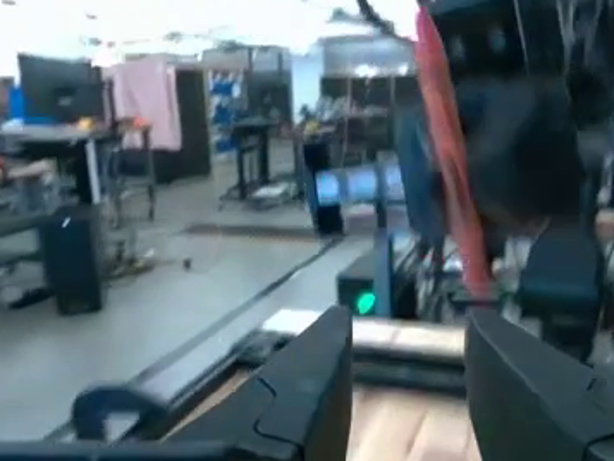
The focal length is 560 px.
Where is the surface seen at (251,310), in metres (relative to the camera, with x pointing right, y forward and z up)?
(-0.315, 3.334, -0.473)

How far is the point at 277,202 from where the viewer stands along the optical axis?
6.057 meters

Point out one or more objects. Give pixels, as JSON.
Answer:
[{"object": "red crayon", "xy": [444, 165]}]

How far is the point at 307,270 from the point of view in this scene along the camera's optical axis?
13.130 feet

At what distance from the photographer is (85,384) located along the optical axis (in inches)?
100.33

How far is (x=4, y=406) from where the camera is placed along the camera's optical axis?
94.86 inches

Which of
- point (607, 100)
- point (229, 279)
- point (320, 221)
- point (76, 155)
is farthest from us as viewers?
point (76, 155)

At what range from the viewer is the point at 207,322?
319.7cm

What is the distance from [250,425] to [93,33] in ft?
19.374

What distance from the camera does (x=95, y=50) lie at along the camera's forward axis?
539.5 cm

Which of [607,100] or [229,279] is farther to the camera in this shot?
[229,279]

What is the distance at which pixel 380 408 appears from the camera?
22.47 inches

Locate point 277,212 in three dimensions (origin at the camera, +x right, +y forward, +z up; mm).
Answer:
(-288, 5881, 186)

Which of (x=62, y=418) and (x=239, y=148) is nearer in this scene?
(x=62, y=418)

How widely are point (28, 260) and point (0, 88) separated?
4.392ft

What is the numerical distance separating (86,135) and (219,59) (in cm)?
179.7

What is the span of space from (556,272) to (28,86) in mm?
4255

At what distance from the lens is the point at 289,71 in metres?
5.589
